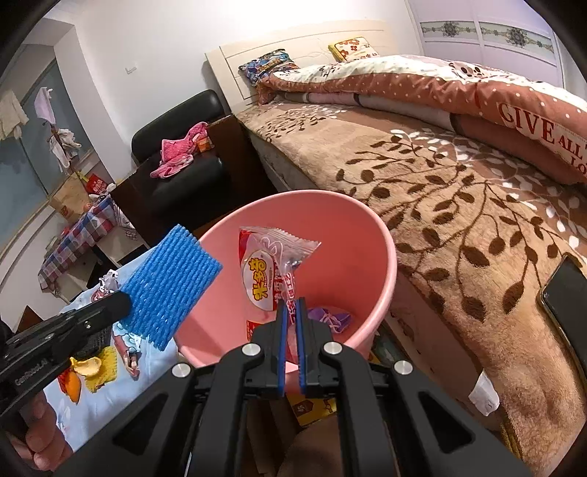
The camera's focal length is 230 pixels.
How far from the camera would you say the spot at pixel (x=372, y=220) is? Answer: The spot at pixel (x=372, y=220) sits about 19.8 centimetres away.
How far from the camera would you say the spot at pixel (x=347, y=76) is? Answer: The spot at pixel (x=347, y=76) sits about 47.4 centimetres away.
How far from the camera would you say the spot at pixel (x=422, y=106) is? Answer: The spot at pixel (x=422, y=106) sits about 30.7 centimetres away.
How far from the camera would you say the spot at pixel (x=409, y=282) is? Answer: The spot at pixel (x=409, y=282) sits about 20.5 centimetres away.
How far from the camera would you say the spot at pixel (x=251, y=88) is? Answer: The spot at pixel (x=251, y=88) sits about 138.8 centimetres away.
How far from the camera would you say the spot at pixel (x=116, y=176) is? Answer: The spot at pixel (x=116, y=176) sits about 144.9 centimetres away.
